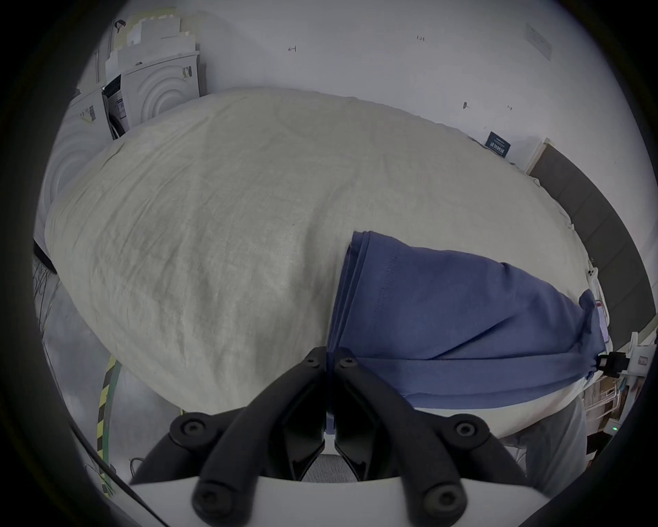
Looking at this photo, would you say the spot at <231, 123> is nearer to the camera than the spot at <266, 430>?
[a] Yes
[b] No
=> [b] No
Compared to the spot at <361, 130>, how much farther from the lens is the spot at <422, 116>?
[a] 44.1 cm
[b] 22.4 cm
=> [a] 44.1 cm
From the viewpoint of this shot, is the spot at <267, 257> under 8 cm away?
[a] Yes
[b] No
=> [b] No
